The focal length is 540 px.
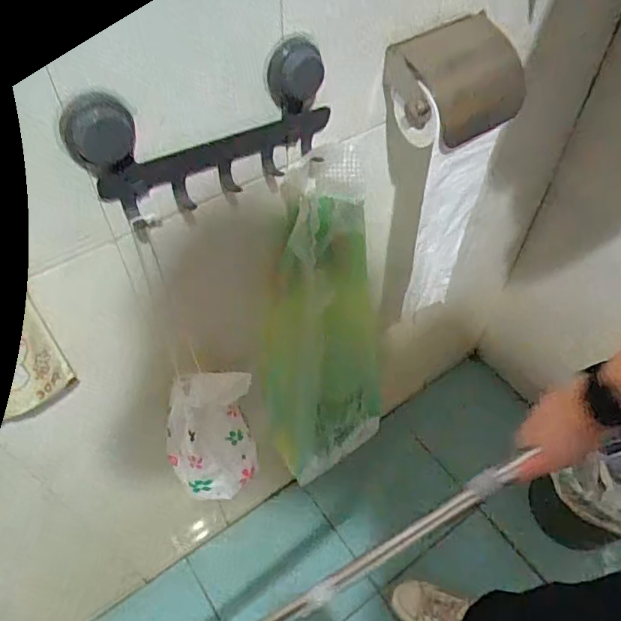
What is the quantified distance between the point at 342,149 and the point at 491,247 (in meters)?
0.676

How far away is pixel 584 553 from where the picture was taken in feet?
3.642

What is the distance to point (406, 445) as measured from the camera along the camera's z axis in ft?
4.468

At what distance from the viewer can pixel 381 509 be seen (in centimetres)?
126.3

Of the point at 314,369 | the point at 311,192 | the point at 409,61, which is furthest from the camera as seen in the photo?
the point at 314,369

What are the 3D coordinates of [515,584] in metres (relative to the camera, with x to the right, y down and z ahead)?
(0.516, 0.690, 1.349)

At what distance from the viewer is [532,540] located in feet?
3.749

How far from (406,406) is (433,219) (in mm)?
819

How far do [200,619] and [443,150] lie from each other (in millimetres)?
1020

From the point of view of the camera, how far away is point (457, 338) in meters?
1.355

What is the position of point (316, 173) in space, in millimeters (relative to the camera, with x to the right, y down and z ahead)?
(6, -152, 594)

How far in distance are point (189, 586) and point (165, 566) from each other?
64 mm

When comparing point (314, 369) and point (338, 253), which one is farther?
point (314, 369)

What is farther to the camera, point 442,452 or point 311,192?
point 442,452

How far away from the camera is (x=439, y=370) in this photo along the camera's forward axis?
54.78 inches

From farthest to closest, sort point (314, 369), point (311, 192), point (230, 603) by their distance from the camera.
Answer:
1. point (230, 603)
2. point (314, 369)
3. point (311, 192)

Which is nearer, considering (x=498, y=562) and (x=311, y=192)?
(x=311, y=192)

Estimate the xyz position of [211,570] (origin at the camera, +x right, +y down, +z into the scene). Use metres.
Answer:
(-0.207, 0.542, 1.118)

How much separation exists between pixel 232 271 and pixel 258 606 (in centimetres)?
78.7

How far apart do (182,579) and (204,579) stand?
0.145ft

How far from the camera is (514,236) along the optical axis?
1.133 m

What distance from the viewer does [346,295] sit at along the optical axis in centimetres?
86.6

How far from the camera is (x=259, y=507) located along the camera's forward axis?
1174 millimetres
